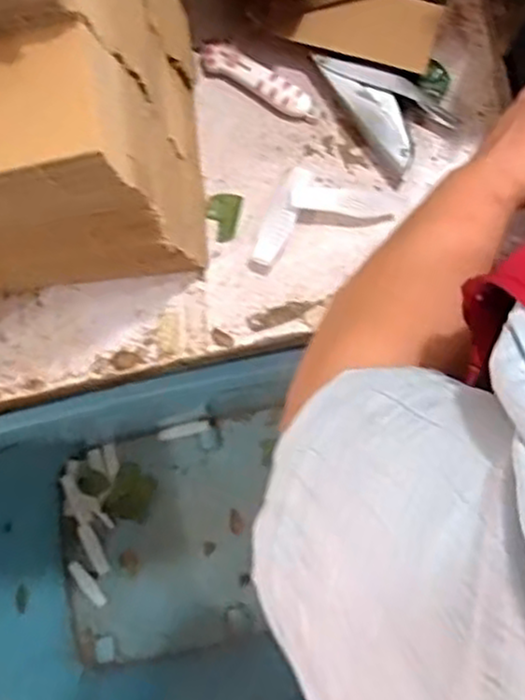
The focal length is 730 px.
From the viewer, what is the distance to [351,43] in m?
0.585

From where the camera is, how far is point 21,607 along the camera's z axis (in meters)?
1.326

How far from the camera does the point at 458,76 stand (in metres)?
0.608

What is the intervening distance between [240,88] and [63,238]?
236mm

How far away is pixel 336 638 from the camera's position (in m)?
0.230

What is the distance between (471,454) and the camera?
209 millimetres

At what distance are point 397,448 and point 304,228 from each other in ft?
1.296

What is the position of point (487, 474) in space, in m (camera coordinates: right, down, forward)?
(0.060, 0.032, 0.197)

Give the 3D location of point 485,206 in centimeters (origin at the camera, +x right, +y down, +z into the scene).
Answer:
(14.0, -8.9, 43.5)

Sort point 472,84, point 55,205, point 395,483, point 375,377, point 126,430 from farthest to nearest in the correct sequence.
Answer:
1. point 126,430
2. point 472,84
3. point 55,205
4. point 375,377
5. point 395,483

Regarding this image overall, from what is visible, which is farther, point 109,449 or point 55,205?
point 109,449

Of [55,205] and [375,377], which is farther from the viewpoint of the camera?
[55,205]

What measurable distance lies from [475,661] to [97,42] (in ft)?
1.207

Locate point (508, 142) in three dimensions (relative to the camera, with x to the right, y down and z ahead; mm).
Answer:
(169, -141, 466)

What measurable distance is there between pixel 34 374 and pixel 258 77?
30.5 cm

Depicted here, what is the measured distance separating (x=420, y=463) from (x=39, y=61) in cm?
29.9

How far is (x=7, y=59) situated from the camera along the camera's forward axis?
15.28 inches

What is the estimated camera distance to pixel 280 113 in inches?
24.43

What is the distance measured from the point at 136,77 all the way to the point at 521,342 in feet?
1.097

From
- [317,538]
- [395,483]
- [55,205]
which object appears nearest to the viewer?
[395,483]

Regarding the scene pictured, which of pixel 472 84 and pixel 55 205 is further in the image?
pixel 472 84

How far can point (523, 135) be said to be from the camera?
18.37 inches

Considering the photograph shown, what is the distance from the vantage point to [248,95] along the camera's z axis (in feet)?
2.055
